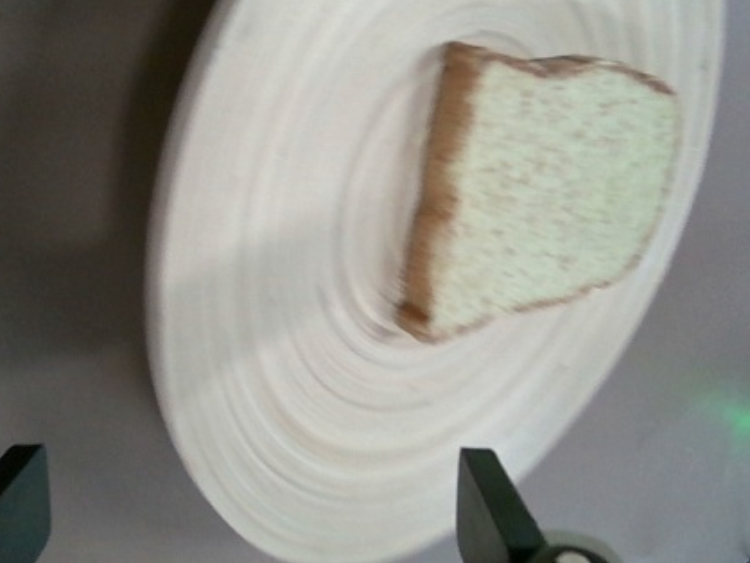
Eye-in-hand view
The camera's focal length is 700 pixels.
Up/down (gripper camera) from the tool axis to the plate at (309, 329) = up
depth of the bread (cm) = 29.5
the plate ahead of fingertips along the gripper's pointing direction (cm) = 9.7
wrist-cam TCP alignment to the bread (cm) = right 11.9, up 6.5
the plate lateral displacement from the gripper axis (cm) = right 1.5
